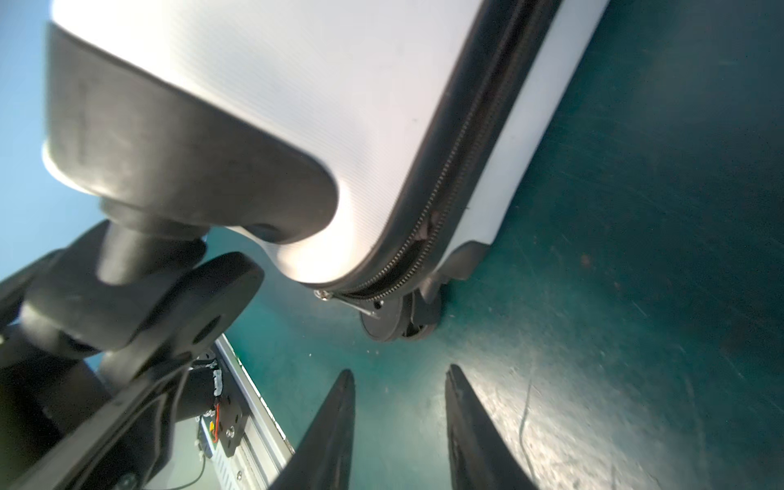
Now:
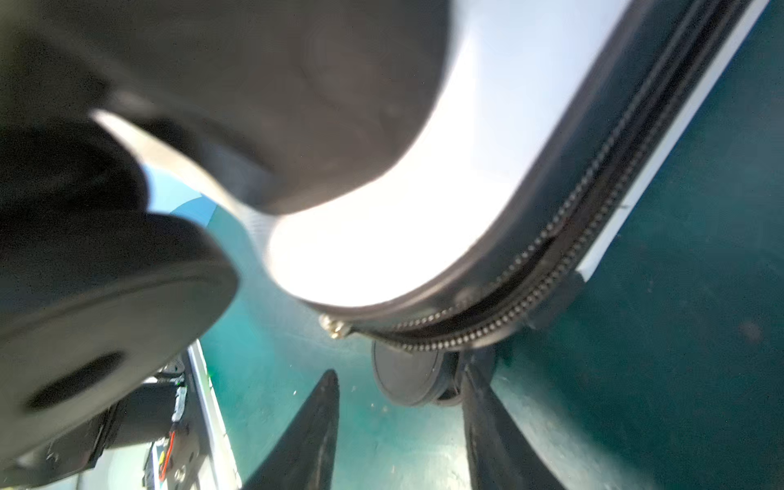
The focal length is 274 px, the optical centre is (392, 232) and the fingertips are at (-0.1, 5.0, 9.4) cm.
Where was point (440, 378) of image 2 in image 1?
[402, 318]
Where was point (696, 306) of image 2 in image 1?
[558, 248]
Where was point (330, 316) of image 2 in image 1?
[320, 290]
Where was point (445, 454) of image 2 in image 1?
[419, 373]
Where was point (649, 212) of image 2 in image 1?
[534, 188]
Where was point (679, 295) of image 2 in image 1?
[550, 243]
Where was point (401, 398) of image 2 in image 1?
[379, 337]
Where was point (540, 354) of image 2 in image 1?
[473, 294]
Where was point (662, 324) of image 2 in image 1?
[540, 262]
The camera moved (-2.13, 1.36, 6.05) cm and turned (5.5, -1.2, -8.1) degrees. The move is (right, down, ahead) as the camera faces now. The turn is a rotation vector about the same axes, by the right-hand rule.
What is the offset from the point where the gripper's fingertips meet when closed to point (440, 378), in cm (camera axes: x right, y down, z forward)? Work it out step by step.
Match in image 1: (402, 318)
Lens distortion: small
Corrected for the turn = (402, 318) rotated by (-5.5, 1.2, 8.1) degrees = (394, 349)
Shift in x = 394 − 440 = -46 px
Pixels from centre = 394 − 392 = 2 px
Depth = (focal length × move right − pixels from centre × move ahead) ÷ shift = (274 × (-2.13) − 2 × 6.05) ÷ (-46) = (-583.62 − 12.1) ÷ (-46) = -595.72 ÷ (-46) = 13.0 cm
Right of the camera ≈ 2.3 cm
Down from the camera ≈ 6.5 cm
From the fingertips = (right, down, depth) − fingertips = (2.3, 6.5, 13.0) − (-0.1, 5.0, 9.4) = (2.4, 1.5, 3.6) cm
If I closed now, would that point be between the fingertips? no
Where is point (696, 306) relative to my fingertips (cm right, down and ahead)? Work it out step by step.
Match in image 1: (558, 248)
Lens distortion: small
Corrected for the turn = (558, 248) rotated by (-5.5, 1.2, 8.1) degrees = (563, 299)
Shift in x = 563 − 696 = -133 px
Pixels from centre = 563 − 392 = 171 px
Depth = (focal length × move right − pixels from centre × move ahead) ÷ shift = (274 × (-2.13) − 171 × 6.05) ÷ (-133) = (-583.62 − 1034.55) ÷ (-133) = -1618.17 ÷ (-133) = 12.2 cm
Right of the camera ≈ 13.5 cm
Down from the camera ≈ 3.1 cm
From the fingertips = (right, down, depth) − fingertips = (13.5, 3.1, 12.2) − (-0.1, 5.0, 9.4) = (13.6, -1.9, 2.8) cm
If I closed now, would that point be between the fingertips? no
